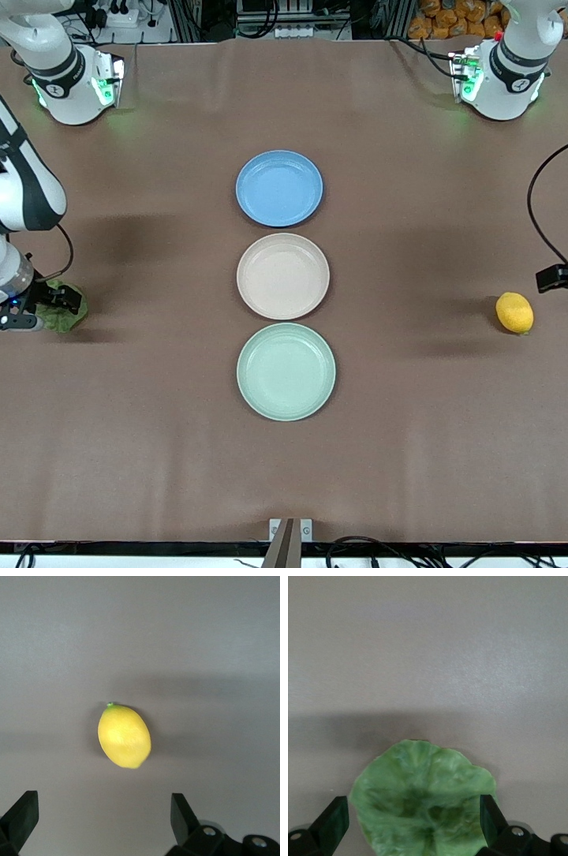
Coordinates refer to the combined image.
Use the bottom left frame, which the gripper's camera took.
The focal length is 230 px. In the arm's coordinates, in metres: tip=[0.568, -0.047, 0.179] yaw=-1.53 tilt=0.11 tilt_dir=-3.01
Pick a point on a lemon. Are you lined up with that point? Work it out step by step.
Lemon: pixel (124, 736)
Spot straight below the gripper: (109, 746)
Error right in the picture ≈ 0.020 m
Error up in the picture ≈ 0.013 m
Picture right, in the arm's axes = (cos(yaw), sin(yaw)) = (cos(-1.53), sin(-1.53)) = (0.041, -0.999)
Picture up, in the arm's axes = (-sin(yaw), cos(yaw)) = (0.999, 0.041)
Move = error right * picture right + error up * picture up = 0.020 * (0.041, -0.999) + 0.013 * (0.999, 0.041) = (0.014, -0.019) m
Target = tip + move = (0.568, -0.047) + (0.014, -0.019) = (0.582, -0.066) m
Distance to move = sqrt(0.014^2 + (-0.019)^2) = 0.024 m
Lined up (within 0.02 m)? 0.024 >= 0.02, so no
